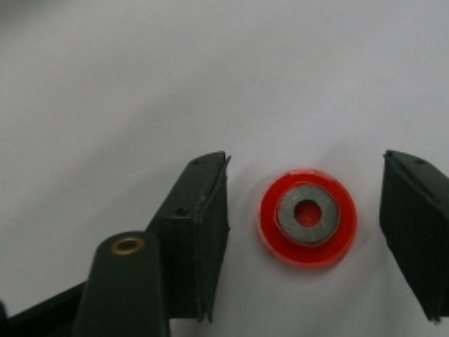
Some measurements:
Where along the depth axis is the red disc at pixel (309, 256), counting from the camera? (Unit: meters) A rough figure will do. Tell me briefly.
In camera coordinates, the red disc at pixel (309, 256) has a depth of 0.10 m.
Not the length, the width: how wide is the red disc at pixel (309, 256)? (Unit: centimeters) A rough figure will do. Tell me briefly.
The estimated width of the red disc at pixel (309, 256) is 3 cm.
